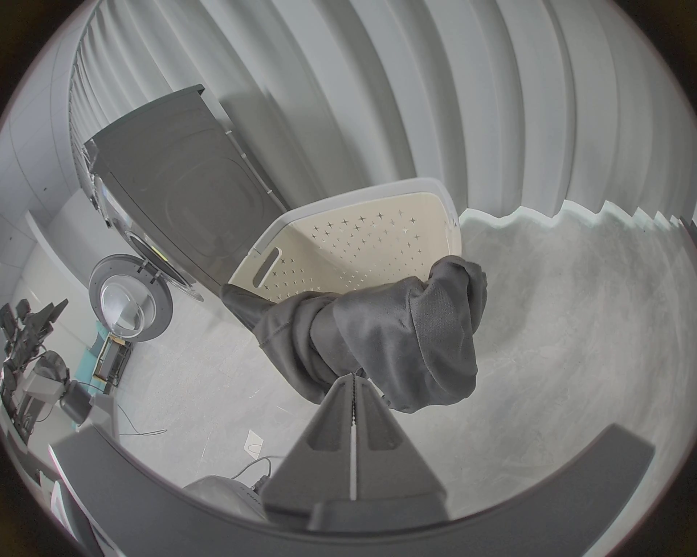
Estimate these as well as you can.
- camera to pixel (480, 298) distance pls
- 153 mm.
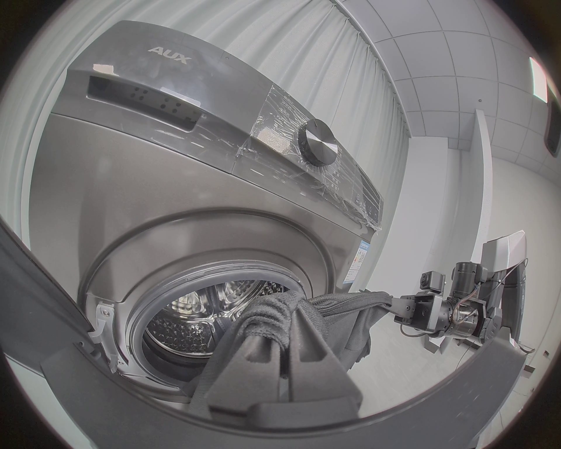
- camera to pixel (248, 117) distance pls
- 126 mm.
